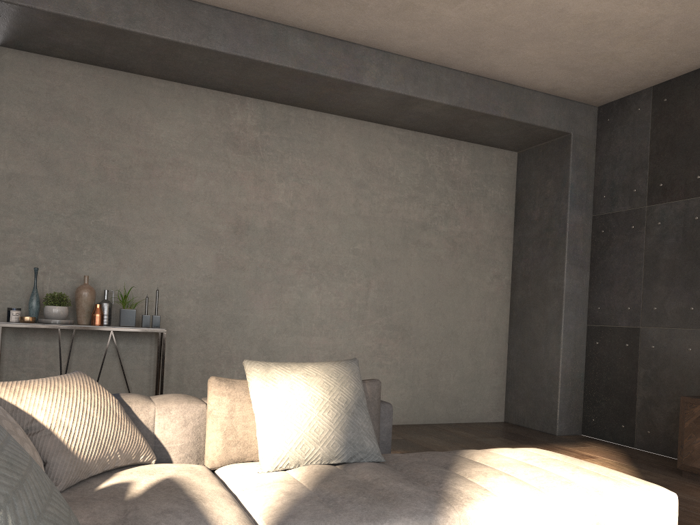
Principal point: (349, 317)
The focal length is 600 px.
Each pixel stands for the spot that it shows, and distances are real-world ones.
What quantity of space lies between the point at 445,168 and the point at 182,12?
2761 mm

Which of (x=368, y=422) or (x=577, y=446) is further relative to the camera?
(x=577, y=446)

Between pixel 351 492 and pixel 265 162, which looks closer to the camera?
pixel 351 492

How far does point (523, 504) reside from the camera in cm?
213

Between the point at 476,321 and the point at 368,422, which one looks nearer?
the point at 368,422

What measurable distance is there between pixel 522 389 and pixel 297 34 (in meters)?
3.78

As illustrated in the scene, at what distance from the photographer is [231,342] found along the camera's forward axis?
4975 mm

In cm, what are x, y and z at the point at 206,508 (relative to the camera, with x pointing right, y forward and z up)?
(-43, 181, -57)

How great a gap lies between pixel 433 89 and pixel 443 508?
381cm

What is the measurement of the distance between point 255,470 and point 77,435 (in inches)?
25.9

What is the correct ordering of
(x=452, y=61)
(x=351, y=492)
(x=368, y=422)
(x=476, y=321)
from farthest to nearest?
1. (x=476, y=321)
2. (x=452, y=61)
3. (x=368, y=422)
4. (x=351, y=492)

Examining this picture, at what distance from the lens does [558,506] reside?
85.7 inches

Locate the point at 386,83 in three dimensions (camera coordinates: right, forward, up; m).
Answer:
(0.28, 4.70, 1.83)

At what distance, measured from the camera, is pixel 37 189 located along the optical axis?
4.37 metres

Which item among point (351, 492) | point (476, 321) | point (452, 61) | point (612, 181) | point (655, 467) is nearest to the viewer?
point (351, 492)

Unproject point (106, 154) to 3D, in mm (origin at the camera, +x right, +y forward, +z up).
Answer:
(-1835, 4558, 1236)

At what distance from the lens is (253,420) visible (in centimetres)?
248

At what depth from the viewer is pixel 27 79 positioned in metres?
4.33

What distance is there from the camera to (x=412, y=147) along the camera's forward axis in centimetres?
565

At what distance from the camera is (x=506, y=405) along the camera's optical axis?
20.1 ft

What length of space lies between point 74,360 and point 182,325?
83cm

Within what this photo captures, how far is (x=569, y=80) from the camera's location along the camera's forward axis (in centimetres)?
506

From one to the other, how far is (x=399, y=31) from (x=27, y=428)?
3.71 metres
